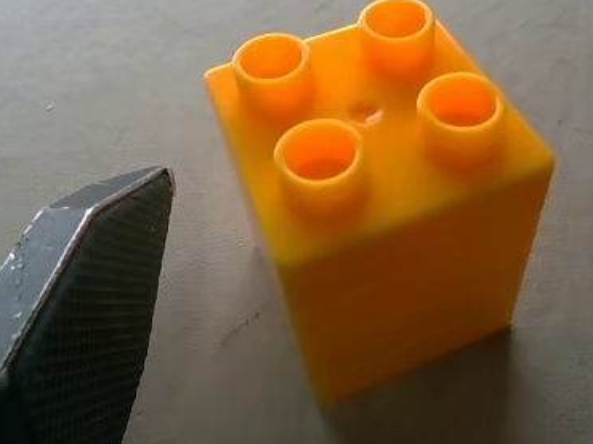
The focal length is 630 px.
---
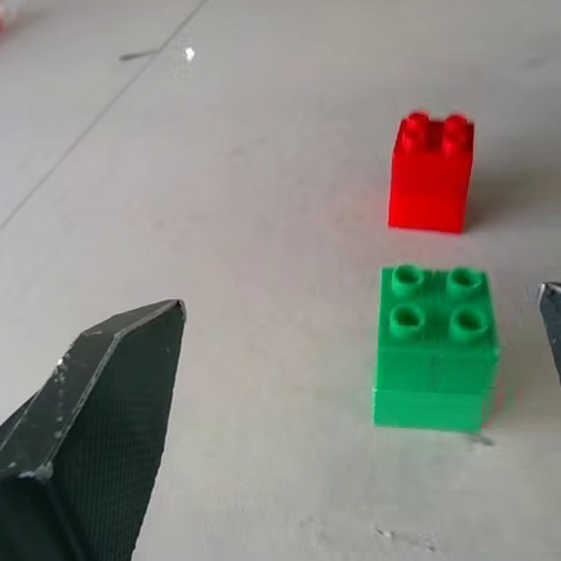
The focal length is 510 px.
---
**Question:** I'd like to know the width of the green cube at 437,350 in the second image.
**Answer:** 32 mm

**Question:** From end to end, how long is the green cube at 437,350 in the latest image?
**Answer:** 48 mm

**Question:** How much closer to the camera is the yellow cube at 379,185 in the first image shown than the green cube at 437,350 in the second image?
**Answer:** 60 mm

